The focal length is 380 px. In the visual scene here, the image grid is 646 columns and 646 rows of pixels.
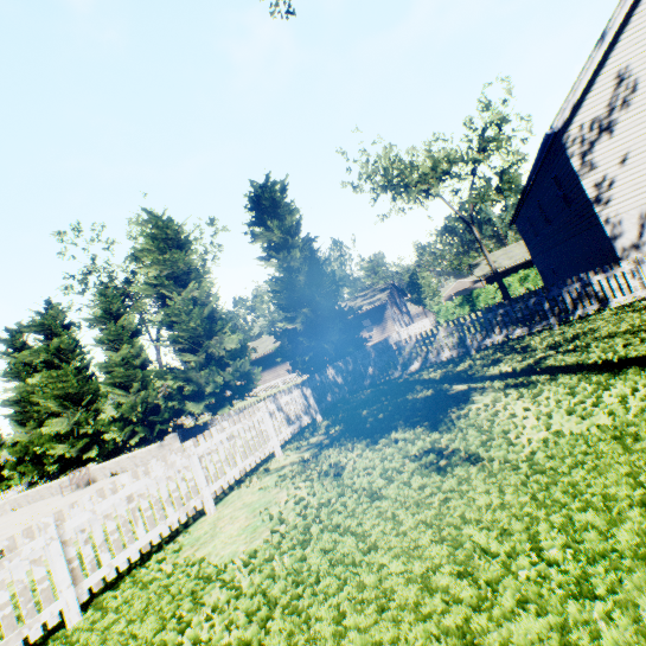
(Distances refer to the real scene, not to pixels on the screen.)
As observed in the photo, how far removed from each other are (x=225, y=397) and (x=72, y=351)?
12722 millimetres

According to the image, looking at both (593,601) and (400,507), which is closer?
(593,601)

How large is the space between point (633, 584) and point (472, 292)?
36.8 metres

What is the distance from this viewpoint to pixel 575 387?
6200 millimetres

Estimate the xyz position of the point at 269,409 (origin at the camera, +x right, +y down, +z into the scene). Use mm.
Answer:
(-1428, 2285, 10324)

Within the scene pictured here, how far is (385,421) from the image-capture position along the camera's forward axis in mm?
9120

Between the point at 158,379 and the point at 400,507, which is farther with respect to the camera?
the point at 158,379

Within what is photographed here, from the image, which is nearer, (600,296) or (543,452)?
(543,452)

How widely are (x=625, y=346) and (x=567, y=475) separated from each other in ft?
16.1

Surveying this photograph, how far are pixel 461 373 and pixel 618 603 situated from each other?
27.8 ft

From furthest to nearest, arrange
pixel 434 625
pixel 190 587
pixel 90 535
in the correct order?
pixel 90 535, pixel 190 587, pixel 434 625

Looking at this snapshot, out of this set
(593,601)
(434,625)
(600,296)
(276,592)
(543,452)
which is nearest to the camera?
(593,601)

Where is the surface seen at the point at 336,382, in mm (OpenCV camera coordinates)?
(501, 2212, 14608)

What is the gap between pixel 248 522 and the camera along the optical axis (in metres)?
6.33

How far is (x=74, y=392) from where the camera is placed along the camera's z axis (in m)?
24.6

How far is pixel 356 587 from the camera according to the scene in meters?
3.48

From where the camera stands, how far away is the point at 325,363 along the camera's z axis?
1950 centimetres

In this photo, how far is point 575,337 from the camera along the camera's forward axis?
940 centimetres

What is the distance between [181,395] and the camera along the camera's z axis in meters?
20.2

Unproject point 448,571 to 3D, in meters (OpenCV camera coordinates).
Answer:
(1.04, 2.05, 3.25)

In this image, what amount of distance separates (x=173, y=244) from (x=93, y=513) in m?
18.9

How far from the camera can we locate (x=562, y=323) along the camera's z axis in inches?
481

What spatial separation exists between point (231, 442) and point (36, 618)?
14.0ft
